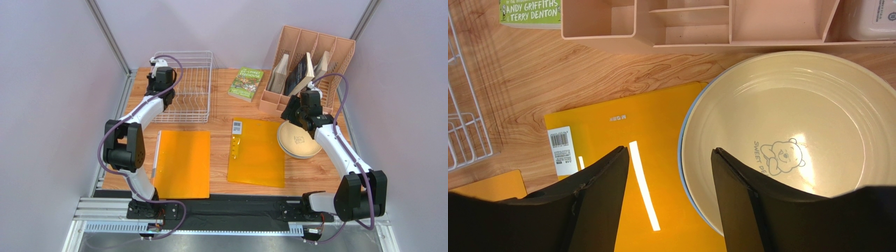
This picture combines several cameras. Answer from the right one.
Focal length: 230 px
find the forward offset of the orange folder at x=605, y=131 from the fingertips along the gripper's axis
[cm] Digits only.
11.0
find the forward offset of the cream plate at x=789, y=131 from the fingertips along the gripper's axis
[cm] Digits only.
5.9
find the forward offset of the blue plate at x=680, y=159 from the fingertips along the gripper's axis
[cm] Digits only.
4.5
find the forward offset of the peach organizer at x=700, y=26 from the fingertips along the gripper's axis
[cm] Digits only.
16.7
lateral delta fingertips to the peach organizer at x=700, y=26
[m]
right: 0.036
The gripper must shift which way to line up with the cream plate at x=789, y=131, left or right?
right
